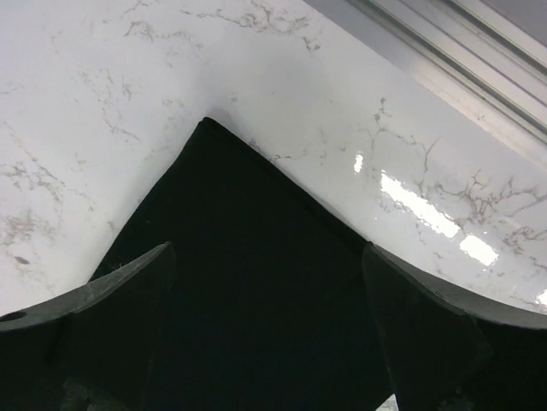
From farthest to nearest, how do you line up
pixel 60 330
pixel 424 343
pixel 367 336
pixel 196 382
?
pixel 196 382 > pixel 367 336 > pixel 424 343 > pixel 60 330

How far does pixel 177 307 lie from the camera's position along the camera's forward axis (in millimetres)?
255

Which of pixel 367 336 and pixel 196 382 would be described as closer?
pixel 367 336

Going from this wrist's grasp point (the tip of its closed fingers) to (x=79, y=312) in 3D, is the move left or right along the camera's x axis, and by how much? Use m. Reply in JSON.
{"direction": "left", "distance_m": 0.043}

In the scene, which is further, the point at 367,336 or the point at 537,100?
the point at 367,336

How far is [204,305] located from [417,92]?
205mm

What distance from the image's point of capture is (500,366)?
60mm

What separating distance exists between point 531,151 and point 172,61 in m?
0.230

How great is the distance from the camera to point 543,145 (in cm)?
19.5

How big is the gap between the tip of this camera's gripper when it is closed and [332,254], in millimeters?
90

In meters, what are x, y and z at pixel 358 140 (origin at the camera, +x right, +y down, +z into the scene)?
(0.055, -0.041, 0.211)

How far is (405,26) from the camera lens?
0.194 meters

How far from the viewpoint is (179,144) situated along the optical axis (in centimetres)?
23.0

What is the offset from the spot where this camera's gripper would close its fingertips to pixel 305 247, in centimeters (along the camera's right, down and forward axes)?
(2.5, 0.8, 8.0)

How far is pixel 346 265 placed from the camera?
0.743 feet

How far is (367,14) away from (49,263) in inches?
11.59

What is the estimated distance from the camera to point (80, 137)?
0.242m

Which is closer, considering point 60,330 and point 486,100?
point 60,330

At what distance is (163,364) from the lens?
0.267 meters

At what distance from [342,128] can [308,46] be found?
0.177 ft

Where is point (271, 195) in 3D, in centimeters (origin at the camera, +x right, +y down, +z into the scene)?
(0.0, -0.7, 22.5)

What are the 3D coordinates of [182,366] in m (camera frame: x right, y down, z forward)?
(-0.071, 0.127, 0.264)

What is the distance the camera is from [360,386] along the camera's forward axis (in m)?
0.243

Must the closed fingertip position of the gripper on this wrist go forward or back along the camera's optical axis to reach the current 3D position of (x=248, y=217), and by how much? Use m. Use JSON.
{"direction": "forward", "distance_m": 0.082}

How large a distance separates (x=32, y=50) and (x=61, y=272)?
6.60 inches

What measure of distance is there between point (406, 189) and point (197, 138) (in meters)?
0.140

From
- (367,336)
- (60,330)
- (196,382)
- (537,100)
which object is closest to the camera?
(60,330)
